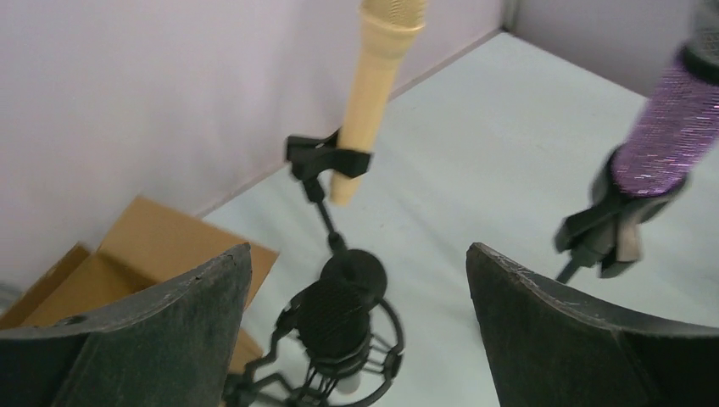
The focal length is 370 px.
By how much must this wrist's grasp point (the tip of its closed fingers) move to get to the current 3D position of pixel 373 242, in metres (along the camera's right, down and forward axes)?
(0.021, 0.046, 0.480)

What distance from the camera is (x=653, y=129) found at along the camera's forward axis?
218 millimetres

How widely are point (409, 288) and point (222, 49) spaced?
479 millimetres

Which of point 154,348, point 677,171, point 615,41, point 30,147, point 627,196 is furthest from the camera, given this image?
point 615,41

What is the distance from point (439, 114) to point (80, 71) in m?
0.618

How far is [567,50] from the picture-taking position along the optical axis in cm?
86.4

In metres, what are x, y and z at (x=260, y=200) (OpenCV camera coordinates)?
(-0.200, -0.007, 0.720)

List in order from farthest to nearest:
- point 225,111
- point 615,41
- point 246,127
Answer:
point 615,41
point 246,127
point 225,111

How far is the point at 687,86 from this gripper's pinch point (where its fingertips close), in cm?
19.6

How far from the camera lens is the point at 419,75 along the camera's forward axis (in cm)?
87.4

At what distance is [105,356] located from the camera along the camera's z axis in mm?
65

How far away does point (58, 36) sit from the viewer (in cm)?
44.6

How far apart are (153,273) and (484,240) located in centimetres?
50.7

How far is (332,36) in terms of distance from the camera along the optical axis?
676mm

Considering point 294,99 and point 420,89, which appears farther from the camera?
point 420,89

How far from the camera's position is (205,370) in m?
0.105

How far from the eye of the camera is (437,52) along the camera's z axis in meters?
0.867

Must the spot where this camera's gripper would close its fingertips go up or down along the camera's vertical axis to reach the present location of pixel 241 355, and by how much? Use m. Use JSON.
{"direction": "down", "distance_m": 0.184}

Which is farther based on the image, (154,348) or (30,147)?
(30,147)

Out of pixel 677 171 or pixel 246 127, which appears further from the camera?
pixel 246 127

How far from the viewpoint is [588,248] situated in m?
0.252

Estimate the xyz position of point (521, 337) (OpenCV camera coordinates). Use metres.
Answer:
(0.043, 0.036, 0.098)

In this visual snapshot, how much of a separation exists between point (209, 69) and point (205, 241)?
0.899ft

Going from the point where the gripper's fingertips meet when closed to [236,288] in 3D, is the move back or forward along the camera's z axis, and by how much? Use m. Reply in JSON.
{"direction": "back", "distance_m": 0.018}

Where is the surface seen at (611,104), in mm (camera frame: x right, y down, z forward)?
(498, -198, 722)

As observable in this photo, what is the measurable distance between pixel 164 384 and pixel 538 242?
59.8cm

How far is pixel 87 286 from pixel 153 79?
33.2 cm
